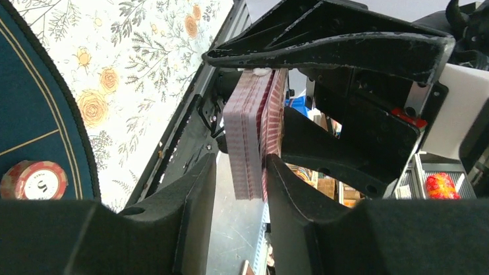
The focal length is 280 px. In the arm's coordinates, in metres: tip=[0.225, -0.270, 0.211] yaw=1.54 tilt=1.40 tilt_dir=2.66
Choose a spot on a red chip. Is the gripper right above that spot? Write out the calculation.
Red chip: at (33, 181)
Going straight down, the gripper lands at: (8, 163)
Offset right in the image ≈ 0.011 m
Offset up in the image ≈ -0.014 m
Image right, in the arm's axes = (cos(yaw), sin(yaw)) = (cos(1.54), sin(1.54)) = (0.031, 1.000)
Image up, in the arm's axes = (-sin(yaw), cos(yaw)) = (-1.000, 0.031)
Move = offset right × image right + offset up × image up = 0.011 × (0.031, 1.000) + (-0.014) × (-1.000, 0.031) = (0.014, 0.011) m
New position = tip + move = (0.225, -0.270) + (0.014, 0.011) = (0.239, -0.259) m
Distance to move = √(0.014² + 0.011²) = 0.018 m
Lined up (within 0.02 m)? 0.018 < 0.02, so yes
